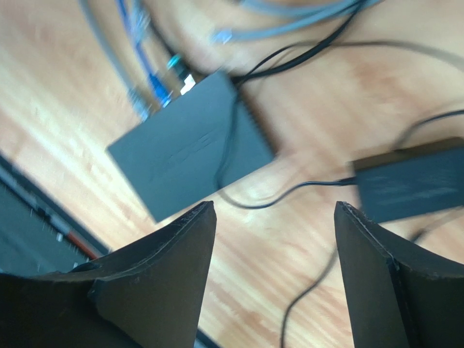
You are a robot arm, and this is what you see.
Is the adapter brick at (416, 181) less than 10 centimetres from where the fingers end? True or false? False.
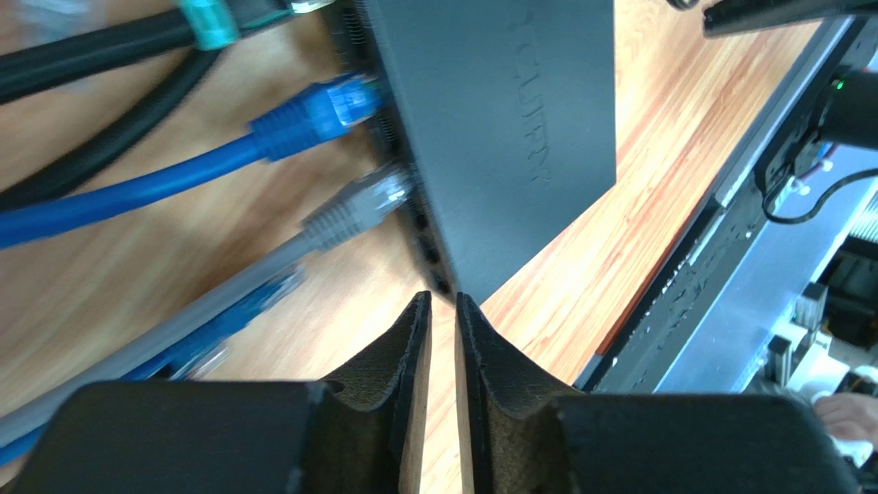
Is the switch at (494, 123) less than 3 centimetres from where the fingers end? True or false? False.
